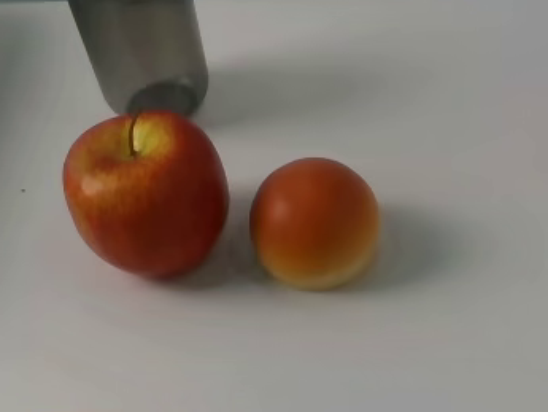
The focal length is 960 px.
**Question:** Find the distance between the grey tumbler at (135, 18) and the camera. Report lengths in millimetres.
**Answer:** The range from the camera to the grey tumbler at (135, 18) is 537 millimetres.

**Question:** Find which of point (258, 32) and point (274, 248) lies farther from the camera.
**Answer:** Measured from the camera, the farther of point (258, 32) and point (274, 248) is point (258, 32).

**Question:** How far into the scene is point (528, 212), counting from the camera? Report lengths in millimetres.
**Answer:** From the viewpoint of this photo, point (528, 212) is 501 millimetres away.

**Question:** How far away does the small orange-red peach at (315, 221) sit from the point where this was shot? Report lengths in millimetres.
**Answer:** The depth at the small orange-red peach at (315, 221) is 455 millimetres.

